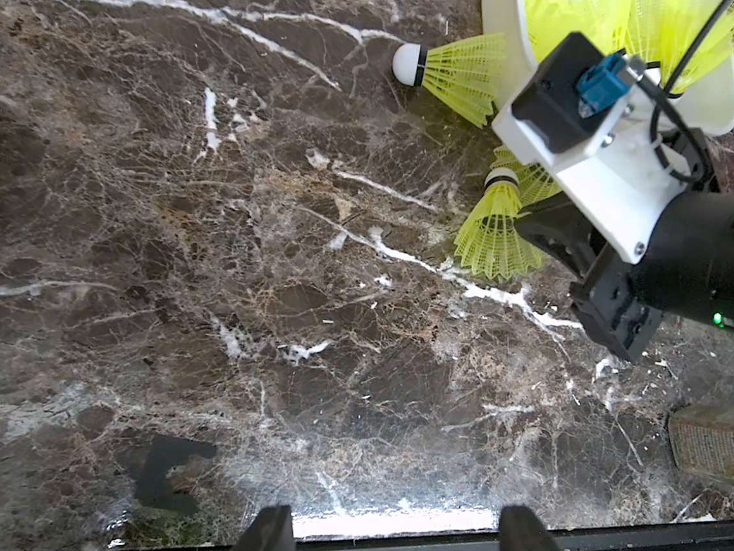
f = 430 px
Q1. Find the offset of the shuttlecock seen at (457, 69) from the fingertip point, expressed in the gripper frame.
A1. Head 4.6 centimetres right, 7.4 centimetres up and 28.1 centimetres forward.

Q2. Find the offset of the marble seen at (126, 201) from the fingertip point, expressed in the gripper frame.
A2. Head 15.8 centimetres left, 1.1 centimetres up and 18.7 centimetres forward.

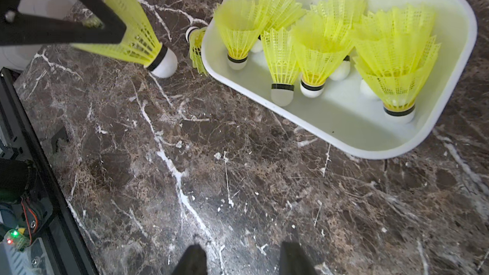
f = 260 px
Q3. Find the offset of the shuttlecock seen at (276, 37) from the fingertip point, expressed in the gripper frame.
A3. Head 3.4 centimetres right, 2.8 centimetres up and 22.3 centimetres forward.

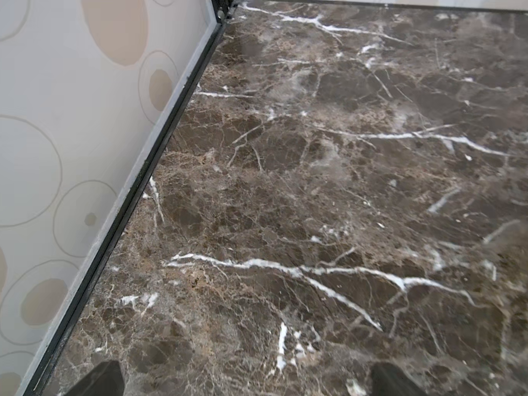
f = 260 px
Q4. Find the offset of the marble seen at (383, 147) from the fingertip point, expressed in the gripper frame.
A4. Head 16.2 centimetres right, 2.9 centimetres up and 24.7 centimetres forward.

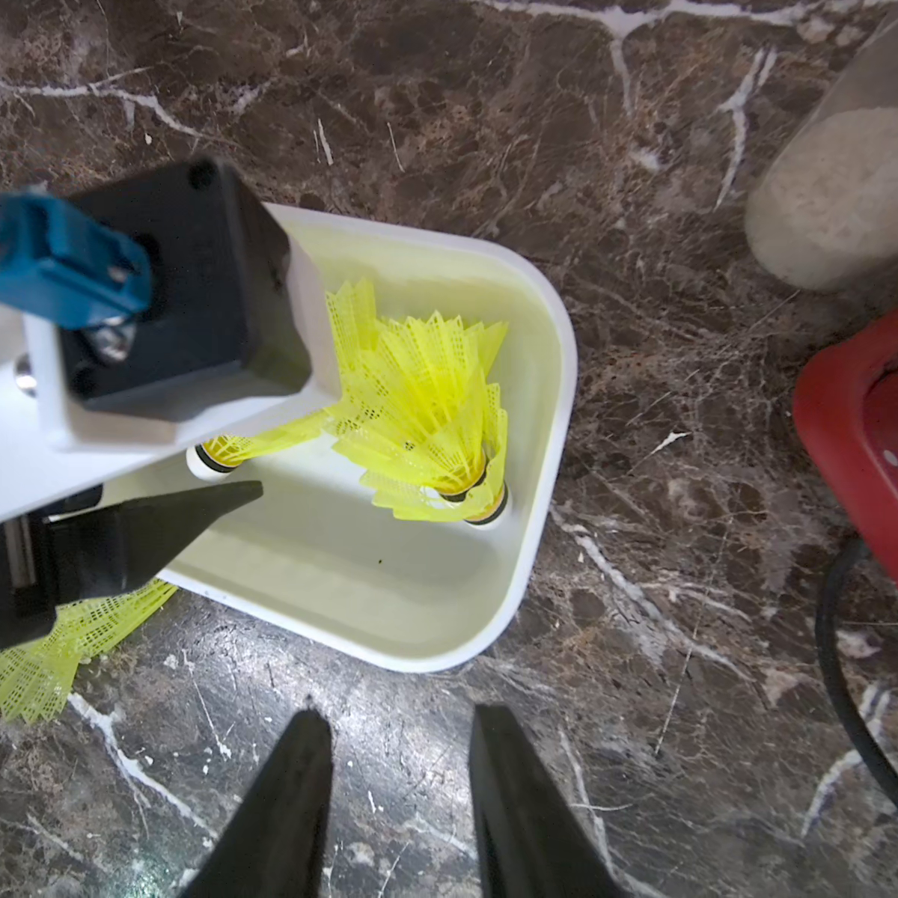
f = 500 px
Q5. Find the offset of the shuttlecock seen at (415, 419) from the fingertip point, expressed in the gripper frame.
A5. Head 0.5 centimetres right, 0.3 centimetres up and 13.0 centimetres forward.

